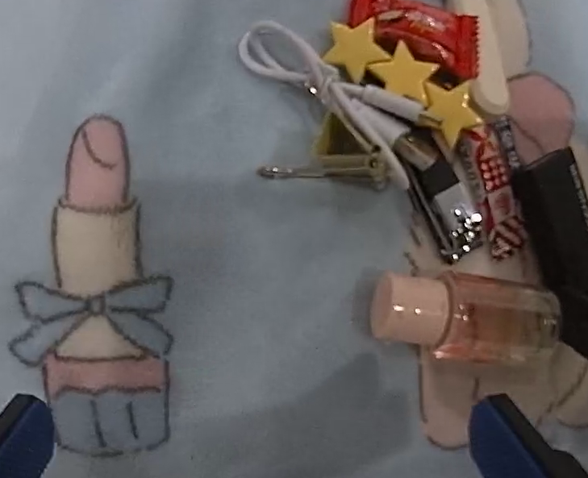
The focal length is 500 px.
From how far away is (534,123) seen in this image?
0.589 feet

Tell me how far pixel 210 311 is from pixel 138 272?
0.93 inches

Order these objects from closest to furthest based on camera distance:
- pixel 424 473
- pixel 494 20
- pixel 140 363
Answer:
pixel 140 363 → pixel 424 473 → pixel 494 20

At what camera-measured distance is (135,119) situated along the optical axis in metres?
0.14

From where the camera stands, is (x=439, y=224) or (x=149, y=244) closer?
(x=149, y=244)

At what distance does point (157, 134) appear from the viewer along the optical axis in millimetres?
141

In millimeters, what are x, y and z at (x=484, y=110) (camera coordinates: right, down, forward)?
(65, -44, 156)

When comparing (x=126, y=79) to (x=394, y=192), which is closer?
(x=126, y=79)

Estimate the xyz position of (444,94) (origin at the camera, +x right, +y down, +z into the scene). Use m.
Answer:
(0.050, -0.047, 0.152)

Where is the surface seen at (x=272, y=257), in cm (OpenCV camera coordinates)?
(-0.6, 0.6, 14.7)

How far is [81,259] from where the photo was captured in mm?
131

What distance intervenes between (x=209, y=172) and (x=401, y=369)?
8.7 cm

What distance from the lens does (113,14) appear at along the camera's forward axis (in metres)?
0.14

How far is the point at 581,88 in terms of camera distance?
190 millimetres

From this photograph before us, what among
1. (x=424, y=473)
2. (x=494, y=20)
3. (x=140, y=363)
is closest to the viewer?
(x=140, y=363)

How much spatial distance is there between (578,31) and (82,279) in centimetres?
23.6

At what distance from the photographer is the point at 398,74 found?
0.15 meters

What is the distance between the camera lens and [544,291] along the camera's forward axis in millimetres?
154

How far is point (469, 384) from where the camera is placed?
0.530ft

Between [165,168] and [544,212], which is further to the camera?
[544,212]

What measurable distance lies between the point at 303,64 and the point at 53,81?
8.0cm

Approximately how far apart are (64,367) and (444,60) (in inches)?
6.10

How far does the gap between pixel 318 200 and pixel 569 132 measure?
0.12 meters
